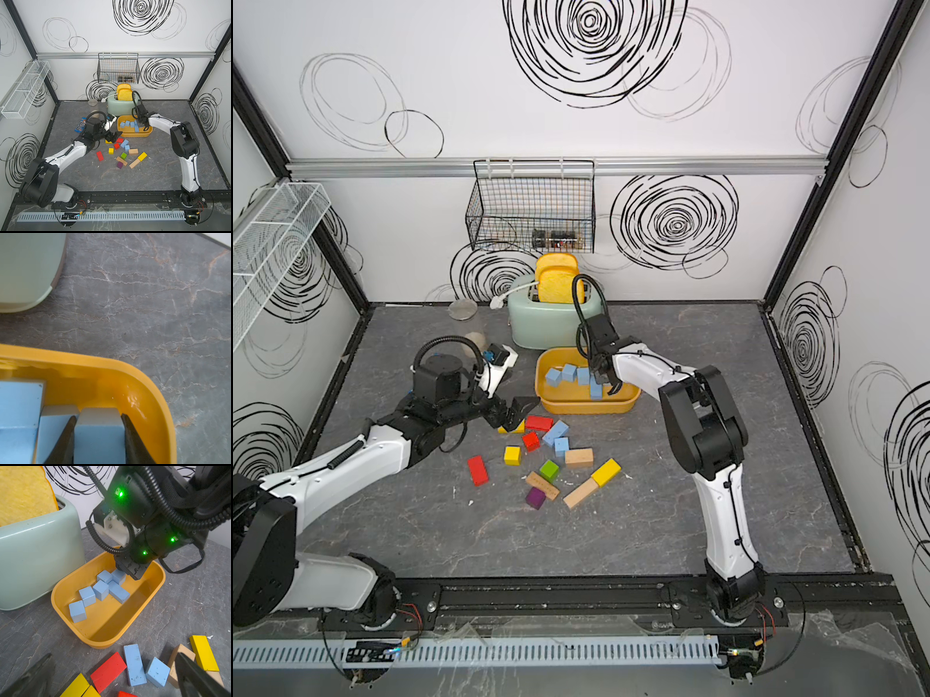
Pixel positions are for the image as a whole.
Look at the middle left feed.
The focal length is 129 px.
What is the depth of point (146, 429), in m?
0.097
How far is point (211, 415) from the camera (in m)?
0.179
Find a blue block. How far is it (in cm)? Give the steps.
Location: (98, 439)
Opposite edges: (74, 435), (124, 435)
Size in the image = 124 - 74 = 50 px
True size ≈ 2.9 cm
Distance from the camera = focal length × true size / size in the image = 129 × 2.9 / 50 = 7.5 cm
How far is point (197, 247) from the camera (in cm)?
21.0
